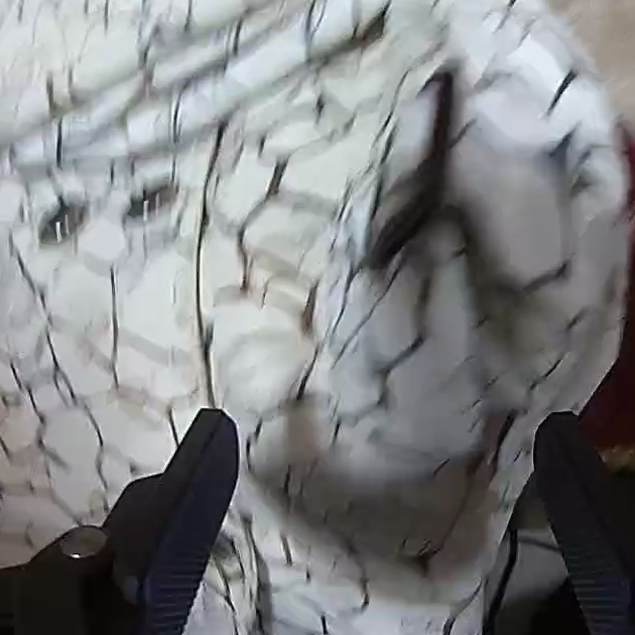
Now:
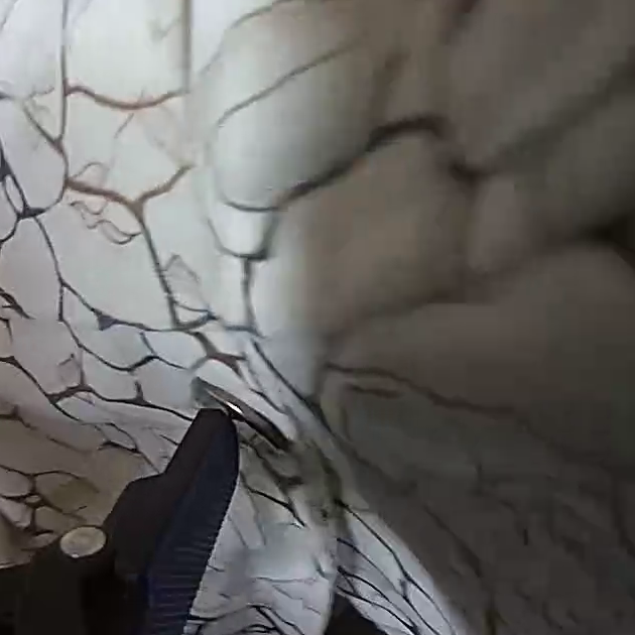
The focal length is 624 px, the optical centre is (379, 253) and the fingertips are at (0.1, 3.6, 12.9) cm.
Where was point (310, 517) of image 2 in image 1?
[240, 599]
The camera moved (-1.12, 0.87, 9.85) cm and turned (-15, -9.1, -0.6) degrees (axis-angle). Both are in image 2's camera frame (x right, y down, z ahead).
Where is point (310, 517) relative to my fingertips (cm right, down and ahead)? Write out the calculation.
In image 1: (240, 599)
Lens distortion: too large to triangulate
Depth by eye ≈ 12.1 cm
Right of the camera ≈ -1.4 cm
Down from the camera ≈ 5.5 cm
From the fingertips = (right, down, depth) − fingertips = (-1.4, 5.5, 12.1) − (0.1, 3.6, 12.9) = (-1.5, 1.9, -0.8) cm
Is that point where the fingertips would close? maybe
